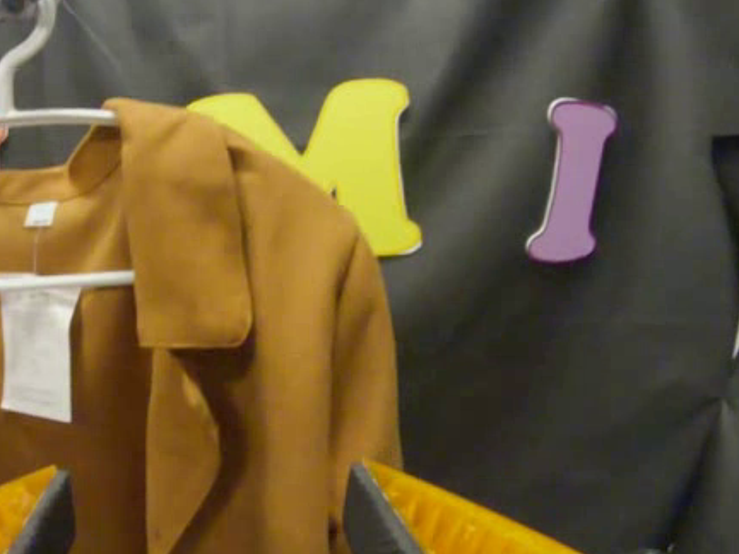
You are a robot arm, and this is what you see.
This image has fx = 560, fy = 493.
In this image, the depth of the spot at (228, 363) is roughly 266 mm.
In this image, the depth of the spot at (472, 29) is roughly 871 mm.
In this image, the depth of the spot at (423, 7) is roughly 859 mm.
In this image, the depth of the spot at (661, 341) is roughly 1031 mm.
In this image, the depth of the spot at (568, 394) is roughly 1026 mm.
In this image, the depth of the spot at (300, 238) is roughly 276 mm.
